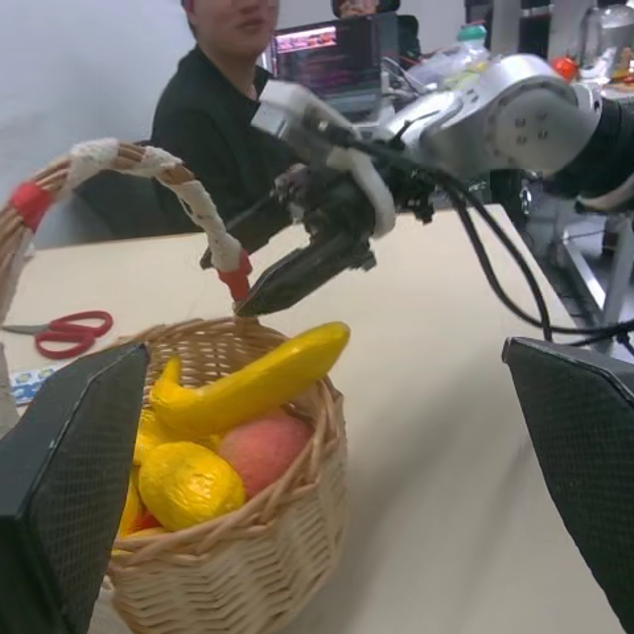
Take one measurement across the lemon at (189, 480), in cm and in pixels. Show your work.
Actual span ≈ 5.0 cm
Opposite edges: (141, 498), (230, 466)
Span in pixels = √((230 − 141)² + (498 − 466)²) = 95 px
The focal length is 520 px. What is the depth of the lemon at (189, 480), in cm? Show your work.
Distance = focal length × actual span / span in pixels = 520 × 5.0 / 95 = 27.4 cm
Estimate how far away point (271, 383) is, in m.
0.305
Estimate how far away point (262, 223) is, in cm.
35.5
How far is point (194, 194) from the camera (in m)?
0.283
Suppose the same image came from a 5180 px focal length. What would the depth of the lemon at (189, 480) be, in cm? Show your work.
Distance = focal length × actual span / span in pixels = 5180 × 5.0 / 95 = 272.6 cm
